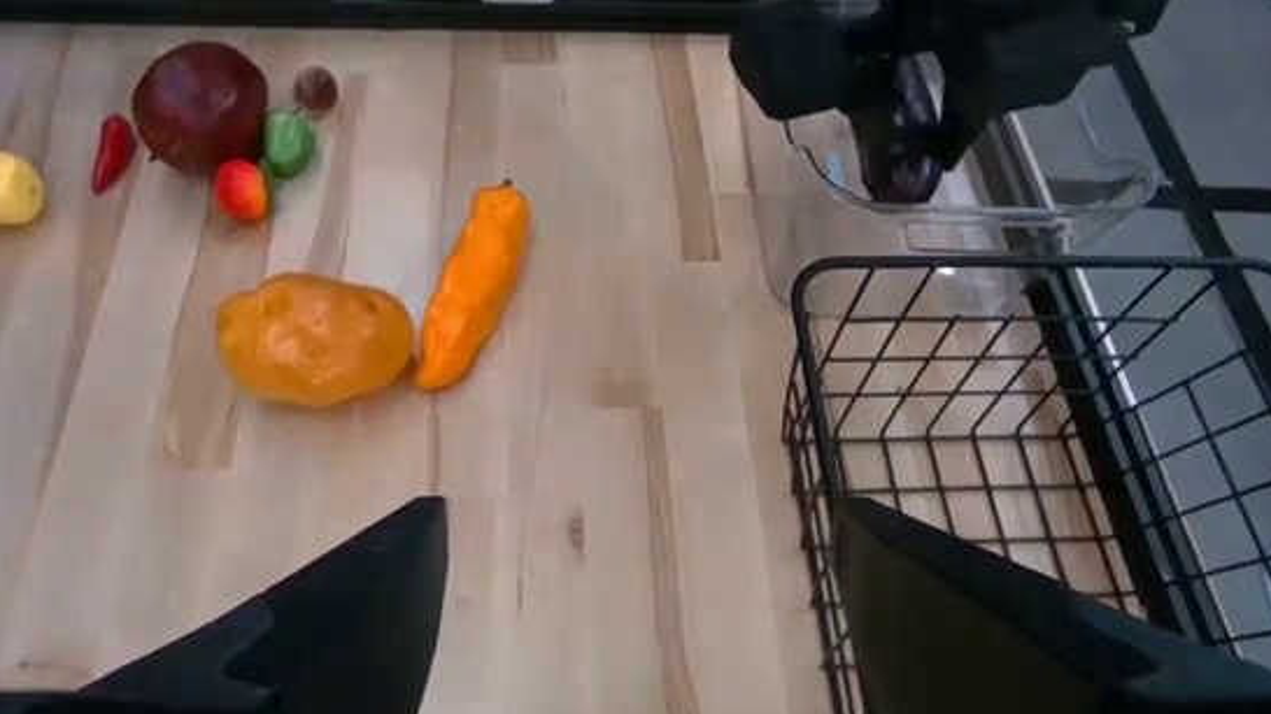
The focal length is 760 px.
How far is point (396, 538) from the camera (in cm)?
9.0
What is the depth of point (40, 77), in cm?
48.8
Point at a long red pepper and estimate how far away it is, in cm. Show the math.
Pixel: (117, 138)
Edge pixels: (108, 187), (121, 118)
Apparent size = sqrt((121 - 108)**2 + (187 - 118)**2) = 70 px
Physical size ~ 4.3 cm
Depth = focal length * physical size / apparent size = 760 * 4.3 / 70 = 46.7 cm
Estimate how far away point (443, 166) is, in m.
0.472
